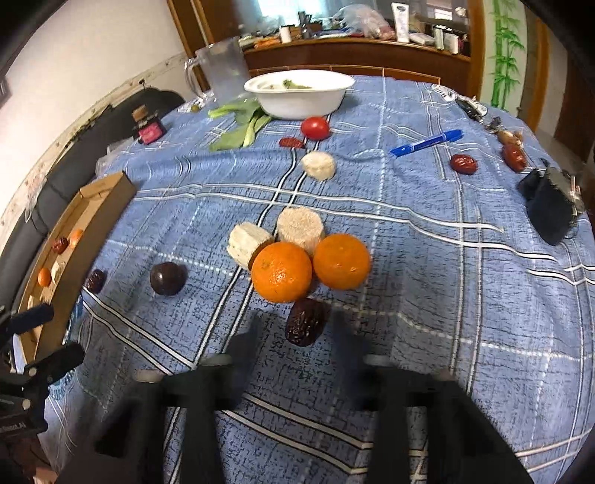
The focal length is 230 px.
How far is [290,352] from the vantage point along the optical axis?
0.400 ft

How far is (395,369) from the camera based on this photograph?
7.1cm

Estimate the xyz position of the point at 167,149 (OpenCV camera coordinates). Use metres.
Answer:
(-0.224, -0.190, 0.326)

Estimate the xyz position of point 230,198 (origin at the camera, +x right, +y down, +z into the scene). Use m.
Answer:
(-0.059, -0.054, 0.202)

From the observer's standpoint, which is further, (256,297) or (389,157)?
(389,157)

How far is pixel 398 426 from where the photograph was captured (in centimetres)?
4.5

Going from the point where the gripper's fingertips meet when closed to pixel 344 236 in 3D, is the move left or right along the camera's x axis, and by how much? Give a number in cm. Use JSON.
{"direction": "right", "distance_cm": 2.8}

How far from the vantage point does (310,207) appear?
179mm

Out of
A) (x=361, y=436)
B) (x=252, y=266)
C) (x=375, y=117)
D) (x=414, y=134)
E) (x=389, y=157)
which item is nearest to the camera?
(x=361, y=436)

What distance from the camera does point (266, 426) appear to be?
99mm

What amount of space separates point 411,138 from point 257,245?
216 millimetres

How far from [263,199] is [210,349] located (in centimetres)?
12.8

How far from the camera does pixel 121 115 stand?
2.611ft

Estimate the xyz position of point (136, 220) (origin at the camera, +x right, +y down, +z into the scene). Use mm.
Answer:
(-190, -43, 226)

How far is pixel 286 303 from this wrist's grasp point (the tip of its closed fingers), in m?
0.01

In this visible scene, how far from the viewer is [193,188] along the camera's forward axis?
228 mm

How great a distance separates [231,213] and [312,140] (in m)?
0.12

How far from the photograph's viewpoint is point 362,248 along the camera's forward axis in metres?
0.12

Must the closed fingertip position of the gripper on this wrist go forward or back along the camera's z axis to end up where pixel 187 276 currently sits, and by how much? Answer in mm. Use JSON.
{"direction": "forward", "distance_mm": 36}

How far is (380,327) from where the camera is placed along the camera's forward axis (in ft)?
0.39

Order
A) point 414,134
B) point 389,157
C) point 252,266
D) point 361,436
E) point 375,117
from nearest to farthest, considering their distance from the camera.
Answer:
point 361,436, point 252,266, point 389,157, point 414,134, point 375,117

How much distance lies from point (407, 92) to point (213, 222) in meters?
0.39

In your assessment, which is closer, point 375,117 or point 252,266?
point 252,266

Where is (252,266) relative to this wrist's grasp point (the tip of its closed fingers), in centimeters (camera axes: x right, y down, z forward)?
(-2.6, -3.1, 0.5)

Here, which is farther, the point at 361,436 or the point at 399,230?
the point at 399,230

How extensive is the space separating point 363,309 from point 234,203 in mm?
142

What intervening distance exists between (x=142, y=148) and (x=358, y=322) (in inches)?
20.31
